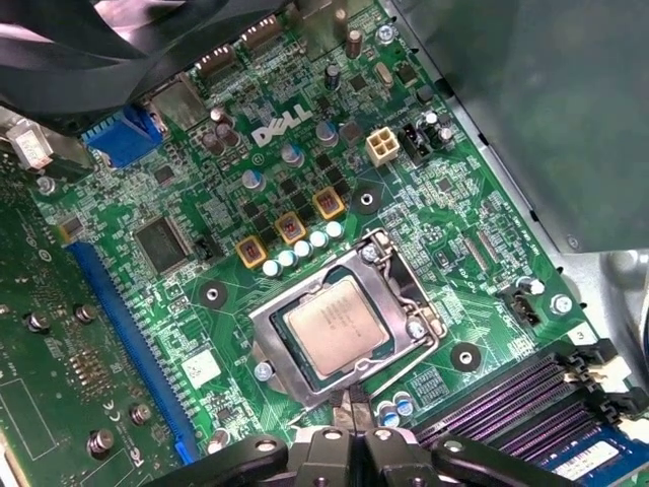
Tell me the distance from the camera to the surface at (276, 196). Answer in millimeters.
Roughly 167 mm
How much distance lies between the surface at (22, 85) and the surface at (112, 441), point to point? Answer in millimeters.
Roughly 100 mm
At what distance from the camera does the surface at (22, 85) appear? Answer in millimeters.
Roughly 97 mm
The surface at (395, 49) nearer to the lens than the surface at (9, 317)?
No
Tell me how far into the scene the surface at (504, 442) sits, measured from the camera. Answer in millimeters.
Roughly 150 mm
How long would a straight line from the surface at (541, 50) to the surface at (276, 196) be? Answer in millimeters.
Roughly 104 mm
